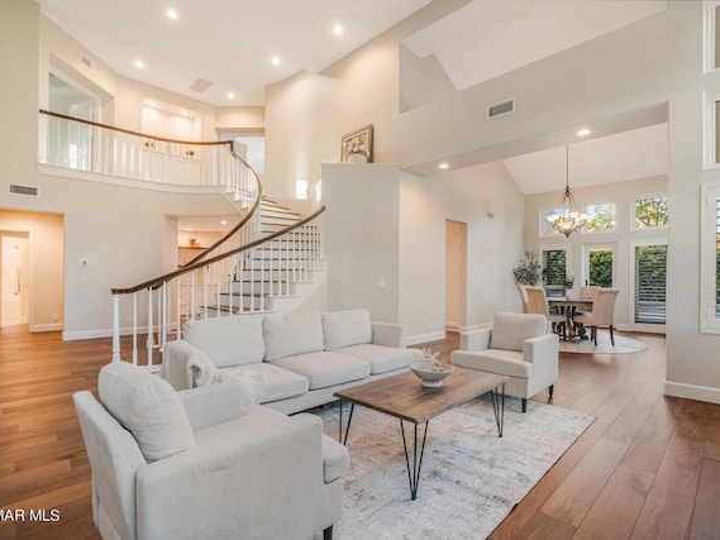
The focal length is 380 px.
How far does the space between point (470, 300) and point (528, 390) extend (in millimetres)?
4548

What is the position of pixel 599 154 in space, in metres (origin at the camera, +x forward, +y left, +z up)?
(7.67, -4.98, 2.39)

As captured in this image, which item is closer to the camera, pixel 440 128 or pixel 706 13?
pixel 706 13

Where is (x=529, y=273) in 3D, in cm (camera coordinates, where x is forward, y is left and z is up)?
(904, -414, -9)

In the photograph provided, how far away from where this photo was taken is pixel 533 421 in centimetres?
314

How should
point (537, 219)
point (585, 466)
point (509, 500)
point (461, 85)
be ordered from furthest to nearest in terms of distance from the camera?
point (537, 219) > point (461, 85) > point (585, 466) > point (509, 500)

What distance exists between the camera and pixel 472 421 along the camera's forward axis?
316 centimetres

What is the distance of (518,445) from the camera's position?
271cm

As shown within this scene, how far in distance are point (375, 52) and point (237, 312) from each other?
17.1 ft

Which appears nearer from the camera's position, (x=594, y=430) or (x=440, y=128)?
(x=594, y=430)

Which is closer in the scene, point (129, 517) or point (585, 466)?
point (129, 517)

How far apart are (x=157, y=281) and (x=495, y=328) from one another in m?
3.60

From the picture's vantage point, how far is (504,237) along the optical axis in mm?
8907

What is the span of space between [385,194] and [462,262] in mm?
2668

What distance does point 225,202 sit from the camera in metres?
7.92

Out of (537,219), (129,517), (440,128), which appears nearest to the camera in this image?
(129,517)

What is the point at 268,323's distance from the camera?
3553 mm

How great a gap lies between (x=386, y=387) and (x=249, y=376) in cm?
101

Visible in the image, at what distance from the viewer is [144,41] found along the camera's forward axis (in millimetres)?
7470

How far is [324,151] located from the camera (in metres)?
7.93

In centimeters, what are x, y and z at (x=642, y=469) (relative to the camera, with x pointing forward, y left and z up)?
(238, -183, -130)

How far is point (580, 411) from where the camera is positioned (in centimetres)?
337

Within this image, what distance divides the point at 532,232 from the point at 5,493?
1012 cm
